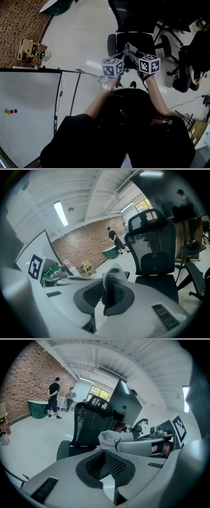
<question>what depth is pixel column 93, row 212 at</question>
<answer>about 2.26 m</answer>
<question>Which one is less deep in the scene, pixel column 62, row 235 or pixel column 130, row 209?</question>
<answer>pixel column 62, row 235</answer>
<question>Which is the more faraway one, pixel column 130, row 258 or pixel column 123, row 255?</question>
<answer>pixel column 123, row 255</answer>
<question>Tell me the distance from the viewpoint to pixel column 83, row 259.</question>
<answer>about 2.48 m</answer>
